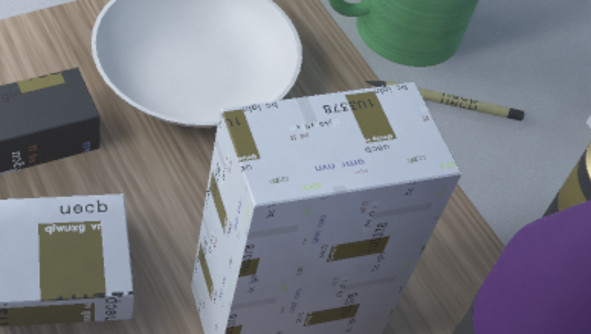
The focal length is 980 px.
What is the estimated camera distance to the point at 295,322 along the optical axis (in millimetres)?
540

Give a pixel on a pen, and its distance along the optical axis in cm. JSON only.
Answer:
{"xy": [461, 102], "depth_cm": 71.8}

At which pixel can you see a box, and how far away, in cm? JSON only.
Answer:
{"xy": [316, 221], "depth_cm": 46.0}

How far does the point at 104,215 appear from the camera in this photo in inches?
22.90

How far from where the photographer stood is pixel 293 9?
29.88 inches

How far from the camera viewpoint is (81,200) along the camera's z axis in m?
0.586

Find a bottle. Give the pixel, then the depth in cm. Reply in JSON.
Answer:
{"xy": [581, 313], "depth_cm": 38.1}

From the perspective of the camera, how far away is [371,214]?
1.542 ft

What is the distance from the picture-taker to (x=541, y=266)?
0.392 metres
